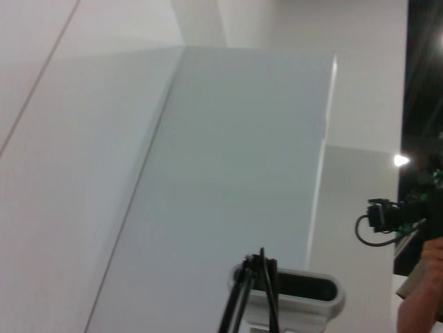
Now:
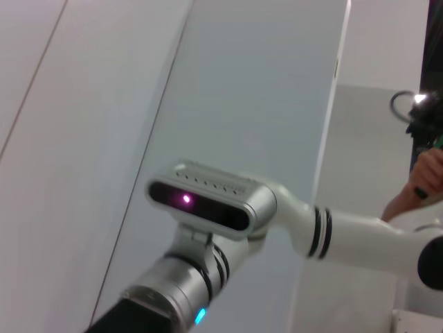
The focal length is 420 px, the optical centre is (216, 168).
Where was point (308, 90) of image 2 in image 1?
[298, 150]
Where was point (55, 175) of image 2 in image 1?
[27, 240]
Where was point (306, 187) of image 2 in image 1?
[299, 252]
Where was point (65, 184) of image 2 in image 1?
[37, 249]
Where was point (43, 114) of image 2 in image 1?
[18, 173]
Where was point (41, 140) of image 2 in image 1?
[14, 201]
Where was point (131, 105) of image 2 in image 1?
[115, 163]
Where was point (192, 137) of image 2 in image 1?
[178, 196]
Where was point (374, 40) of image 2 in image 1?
[354, 103]
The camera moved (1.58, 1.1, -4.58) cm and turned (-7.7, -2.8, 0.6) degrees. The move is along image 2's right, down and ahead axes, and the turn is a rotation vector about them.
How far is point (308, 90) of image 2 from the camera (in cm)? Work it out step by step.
In image 1: (298, 150)
Lens distortion: small
With the camera's turn undone = (298, 150) rotated by (7.7, 2.8, -0.6) degrees = (320, 91)
Parallax in x = 320 - 308 = 12 px
Pixels from centre = 320 - 216 = 104 px
Depth = (focal length * move right - pixels from centre * move ahead) / parallax = (420 * 1.58 - 104 * (-4.58)) / 12 = (663.6 - (-476.32)) / 12 = 1139.92 / 12 = 95.0 cm
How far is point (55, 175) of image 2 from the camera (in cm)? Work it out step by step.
In image 1: (27, 240)
Lens distortion: small
With the camera's turn undone = (27, 240) rotated by (7.7, 2.8, -0.6) degrees = (54, 184)
Parallax in y = 184 - 175 = 9 px, too small to triangulate
Depth by eye ~ 69.6 cm
